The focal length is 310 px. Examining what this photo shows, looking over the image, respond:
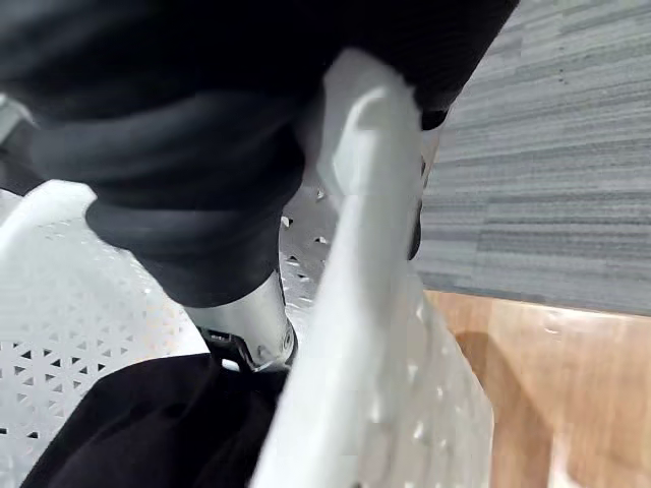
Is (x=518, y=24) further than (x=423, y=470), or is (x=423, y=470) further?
(x=518, y=24)

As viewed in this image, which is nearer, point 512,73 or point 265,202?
point 265,202

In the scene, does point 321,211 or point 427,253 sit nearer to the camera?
point 321,211

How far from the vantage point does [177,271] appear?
0.197 feet

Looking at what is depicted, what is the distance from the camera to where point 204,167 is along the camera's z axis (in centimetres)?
4.8

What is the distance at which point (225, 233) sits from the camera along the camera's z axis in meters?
0.06

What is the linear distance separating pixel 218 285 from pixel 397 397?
0.04m

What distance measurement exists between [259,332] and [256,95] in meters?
0.06

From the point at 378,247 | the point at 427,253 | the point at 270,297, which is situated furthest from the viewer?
the point at 427,253

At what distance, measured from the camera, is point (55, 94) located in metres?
0.04

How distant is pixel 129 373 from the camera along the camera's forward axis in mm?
92

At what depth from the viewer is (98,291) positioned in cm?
22.2

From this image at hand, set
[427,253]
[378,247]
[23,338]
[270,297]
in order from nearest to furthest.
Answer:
[378,247] → [270,297] → [23,338] → [427,253]

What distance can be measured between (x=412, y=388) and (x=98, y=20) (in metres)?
0.08

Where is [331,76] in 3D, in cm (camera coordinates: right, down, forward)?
(0.2, -2.9, 5.0)

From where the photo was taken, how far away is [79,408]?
0.275 feet

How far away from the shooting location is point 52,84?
0.04m

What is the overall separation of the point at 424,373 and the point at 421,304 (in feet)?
0.05

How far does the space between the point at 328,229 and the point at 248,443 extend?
5.4cm

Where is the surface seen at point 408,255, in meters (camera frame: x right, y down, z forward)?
(0.020, 0.000, 0.066)

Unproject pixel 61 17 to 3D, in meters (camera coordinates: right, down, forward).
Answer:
(-0.032, -0.029, 0.037)

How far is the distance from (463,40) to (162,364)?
0.11 meters

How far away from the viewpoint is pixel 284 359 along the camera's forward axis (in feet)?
0.29
